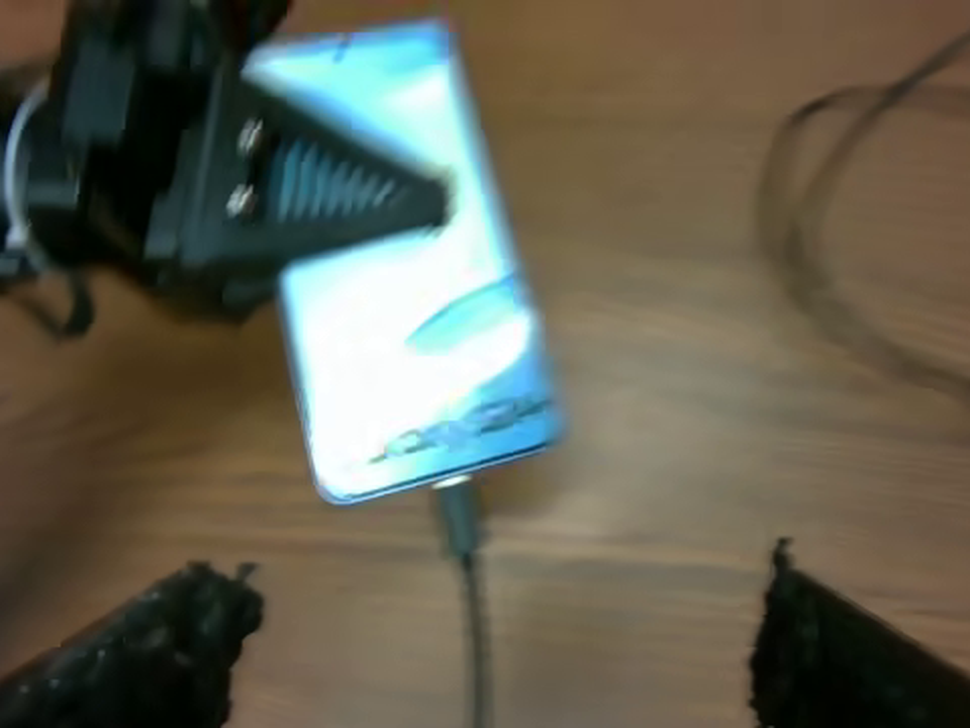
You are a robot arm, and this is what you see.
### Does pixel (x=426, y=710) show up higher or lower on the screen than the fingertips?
In the image, pixel (x=426, y=710) appears lower than the fingertips.

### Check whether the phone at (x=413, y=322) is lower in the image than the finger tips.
No.

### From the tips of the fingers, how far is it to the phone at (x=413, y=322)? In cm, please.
The phone at (x=413, y=322) is 12.3 cm away.

